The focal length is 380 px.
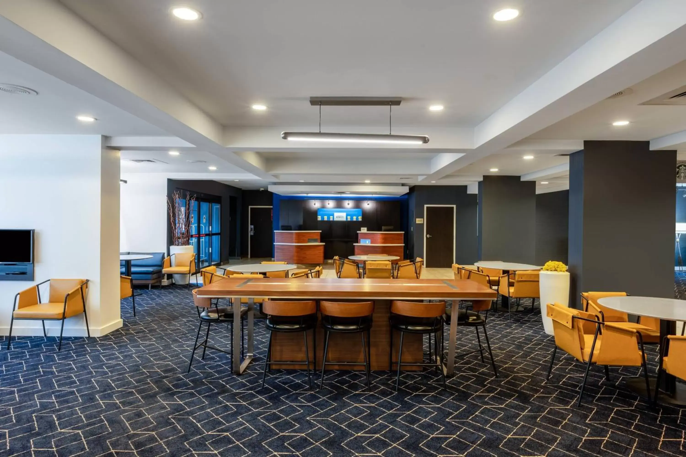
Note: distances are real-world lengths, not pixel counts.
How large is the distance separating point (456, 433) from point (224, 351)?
2.64 m

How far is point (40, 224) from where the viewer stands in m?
5.52

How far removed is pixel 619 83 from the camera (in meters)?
2.85

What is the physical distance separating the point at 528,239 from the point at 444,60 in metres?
8.09

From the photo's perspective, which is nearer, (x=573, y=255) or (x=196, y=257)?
(x=573, y=255)

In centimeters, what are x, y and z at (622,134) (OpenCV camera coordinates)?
(405, -136, 545)

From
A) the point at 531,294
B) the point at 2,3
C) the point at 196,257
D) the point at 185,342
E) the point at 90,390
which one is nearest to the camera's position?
the point at 2,3

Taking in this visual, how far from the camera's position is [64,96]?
3916 mm

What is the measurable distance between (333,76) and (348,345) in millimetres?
2850

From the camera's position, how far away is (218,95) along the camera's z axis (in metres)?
4.08

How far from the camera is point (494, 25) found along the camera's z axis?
2561mm

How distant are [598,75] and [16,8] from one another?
12.0 ft

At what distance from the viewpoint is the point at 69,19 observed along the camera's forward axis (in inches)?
94.8

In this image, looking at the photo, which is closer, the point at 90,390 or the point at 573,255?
the point at 90,390

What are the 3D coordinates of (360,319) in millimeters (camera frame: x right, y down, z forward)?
(183, 939, 3871)

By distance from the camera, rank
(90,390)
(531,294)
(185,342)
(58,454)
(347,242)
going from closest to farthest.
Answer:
(58,454), (90,390), (185,342), (531,294), (347,242)

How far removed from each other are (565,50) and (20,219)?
707cm

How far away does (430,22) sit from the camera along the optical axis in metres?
2.53

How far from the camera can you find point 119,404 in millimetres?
3418

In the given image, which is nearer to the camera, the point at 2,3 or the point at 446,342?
the point at 2,3

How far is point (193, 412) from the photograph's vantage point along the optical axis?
327 cm

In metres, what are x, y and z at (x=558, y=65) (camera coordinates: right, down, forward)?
(1.83, -1.39, 3.20)

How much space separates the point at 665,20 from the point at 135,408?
477 cm
